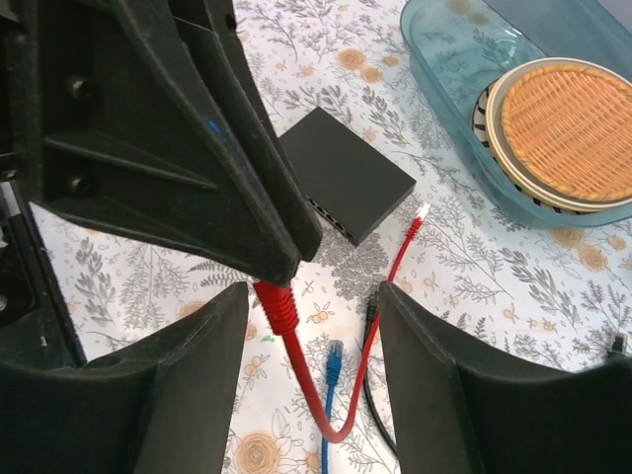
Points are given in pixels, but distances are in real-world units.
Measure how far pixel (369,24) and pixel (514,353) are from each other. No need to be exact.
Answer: around 492 millimeters
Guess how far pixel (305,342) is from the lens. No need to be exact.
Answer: around 399 millimeters
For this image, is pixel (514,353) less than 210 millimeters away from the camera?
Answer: no
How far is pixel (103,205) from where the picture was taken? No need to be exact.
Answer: around 123 millimeters
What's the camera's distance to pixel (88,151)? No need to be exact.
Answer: around 109 millimeters
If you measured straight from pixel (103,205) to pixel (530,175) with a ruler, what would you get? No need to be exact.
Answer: around 431 millimeters
